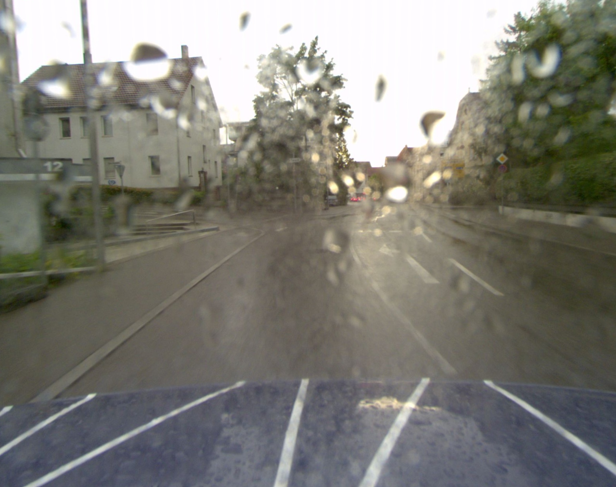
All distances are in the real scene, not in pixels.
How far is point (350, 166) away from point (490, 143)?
27386 millimetres

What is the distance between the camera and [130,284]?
22.4 feet

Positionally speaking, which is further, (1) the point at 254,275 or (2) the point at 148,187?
(2) the point at 148,187

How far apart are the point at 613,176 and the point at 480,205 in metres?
24.6

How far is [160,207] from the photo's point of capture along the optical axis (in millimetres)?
24477

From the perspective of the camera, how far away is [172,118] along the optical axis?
26.3 m

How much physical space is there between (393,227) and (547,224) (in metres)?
6.41

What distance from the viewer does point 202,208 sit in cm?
2505

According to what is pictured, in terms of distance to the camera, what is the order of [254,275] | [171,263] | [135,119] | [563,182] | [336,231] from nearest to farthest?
1. [254,275]
2. [171,263]
3. [563,182]
4. [336,231]
5. [135,119]

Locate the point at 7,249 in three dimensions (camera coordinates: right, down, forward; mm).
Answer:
(-9418, 147, 11200)

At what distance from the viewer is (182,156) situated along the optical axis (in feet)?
88.3

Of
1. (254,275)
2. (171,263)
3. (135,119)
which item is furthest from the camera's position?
(135,119)

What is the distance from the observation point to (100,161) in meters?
26.9

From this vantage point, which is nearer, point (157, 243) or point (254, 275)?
point (254, 275)

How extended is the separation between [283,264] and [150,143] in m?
22.9

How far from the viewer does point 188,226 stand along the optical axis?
17524 millimetres

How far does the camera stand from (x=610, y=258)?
867 centimetres

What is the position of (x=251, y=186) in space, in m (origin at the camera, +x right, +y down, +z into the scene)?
(-4.25, -4.29, 26.22)

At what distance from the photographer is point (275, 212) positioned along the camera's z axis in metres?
26.2

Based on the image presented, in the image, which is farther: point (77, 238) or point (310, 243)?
point (77, 238)

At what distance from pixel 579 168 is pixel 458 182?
105 feet

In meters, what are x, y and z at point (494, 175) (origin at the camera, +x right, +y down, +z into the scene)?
(16.28, -6.02, 30.75)

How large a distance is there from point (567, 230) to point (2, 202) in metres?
19.0
